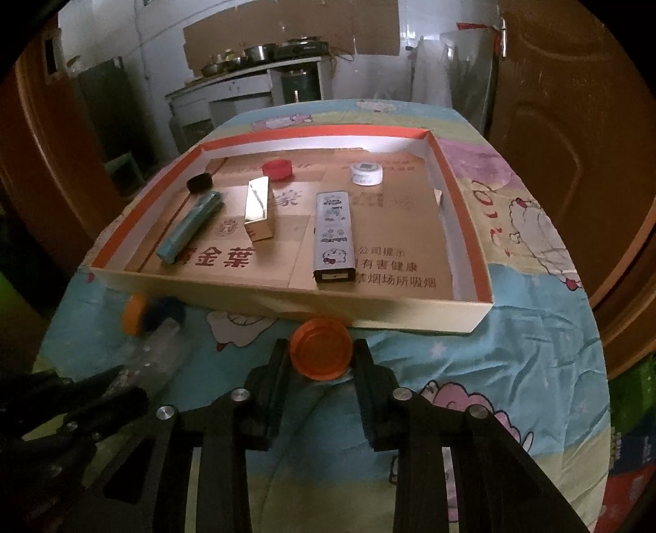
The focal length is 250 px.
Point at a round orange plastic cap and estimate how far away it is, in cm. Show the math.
Location: (321, 349)
Edge pixels: (321, 316), (321, 381)
Size in the image = 381 - 316 = 65 px
Physical size ≈ 3.1 cm
Depth = focal length · physical size / size in the image = 250 · 3.1 / 65 = 11.9 cm
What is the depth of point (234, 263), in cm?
17.4
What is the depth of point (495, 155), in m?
0.265
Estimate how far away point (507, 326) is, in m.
0.122
